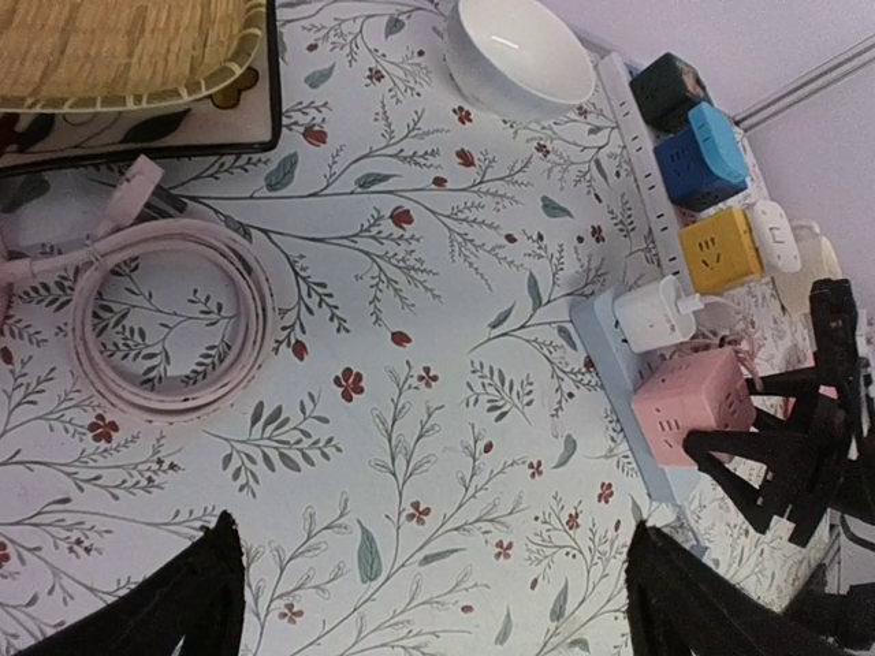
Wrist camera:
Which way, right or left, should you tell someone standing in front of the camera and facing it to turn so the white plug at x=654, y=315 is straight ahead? left
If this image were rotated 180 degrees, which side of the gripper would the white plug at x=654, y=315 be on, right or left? left
